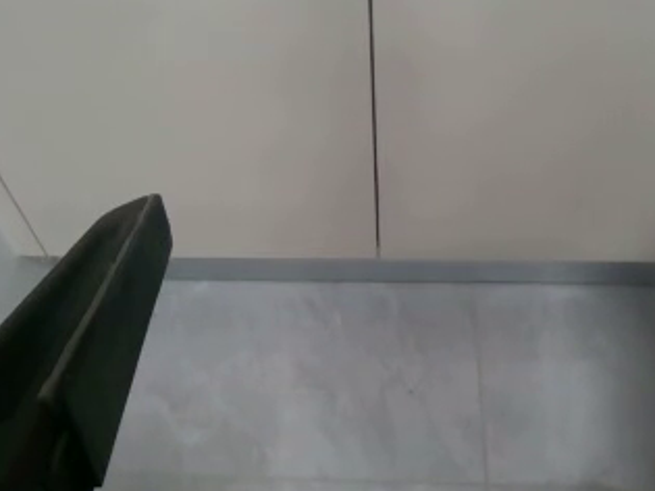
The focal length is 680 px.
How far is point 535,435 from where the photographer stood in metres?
0.727

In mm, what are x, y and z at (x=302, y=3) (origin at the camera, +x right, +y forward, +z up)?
(-19, 544, 193)

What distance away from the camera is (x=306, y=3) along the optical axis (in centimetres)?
54.3

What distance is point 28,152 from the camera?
0.680m

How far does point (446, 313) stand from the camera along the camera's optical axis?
0.839m

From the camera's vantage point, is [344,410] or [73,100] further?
[344,410]

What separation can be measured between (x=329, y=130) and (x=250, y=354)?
30.6 centimetres

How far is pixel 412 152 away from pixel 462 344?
268mm

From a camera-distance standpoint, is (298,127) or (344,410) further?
(344,410)

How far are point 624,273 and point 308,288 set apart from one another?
405 millimetres

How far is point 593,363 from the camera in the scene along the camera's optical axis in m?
0.782

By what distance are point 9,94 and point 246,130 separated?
212 millimetres

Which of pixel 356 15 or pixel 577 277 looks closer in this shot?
pixel 356 15

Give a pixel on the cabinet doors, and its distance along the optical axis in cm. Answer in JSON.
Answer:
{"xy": [385, 48], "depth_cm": 57.1}

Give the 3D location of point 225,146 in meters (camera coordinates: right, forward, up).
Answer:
(-0.097, 0.664, 0.096)

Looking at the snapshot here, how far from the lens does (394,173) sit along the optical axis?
68.0 centimetres

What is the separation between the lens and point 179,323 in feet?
2.770

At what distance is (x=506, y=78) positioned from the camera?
58.5 cm
